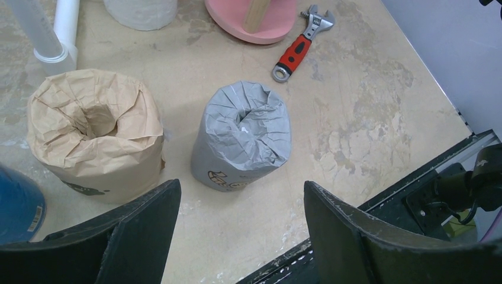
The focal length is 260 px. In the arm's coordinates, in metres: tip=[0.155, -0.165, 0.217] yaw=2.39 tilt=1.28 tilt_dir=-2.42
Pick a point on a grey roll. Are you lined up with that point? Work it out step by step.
Grey roll: at (243, 142)
Going straight down, the gripper lands at: (196, 225)
Offset right in the picture ≈ 0.024 m
Offset up in the picture ≈ 0.068 m
Picture right, in the arm's axes = (cos(yaw), sin(yaw)) = (cos(2.39), sin(2.39)) = (-0.731, 0.683)
Picture up, in the arm's axes = (-sin(yaw), cos(yaw)) = (-0.683, -0.731)
Move = offset right × picture right + offset up × picture up = 0.024 × (-0.731, 0.683) + 0.068 × (-0.683, -0.731) = (-0.064, -0.033) m
Goal = tip + move = (0.155, -0.165) + (-0.064, -0.033) = (0.091, -0.198) m
Distance to move = √((-0.064)² + (-0.033)²) = 0.072 m
Lined up (within 0.02 m)? 0.072 ≥ 0.02, so no
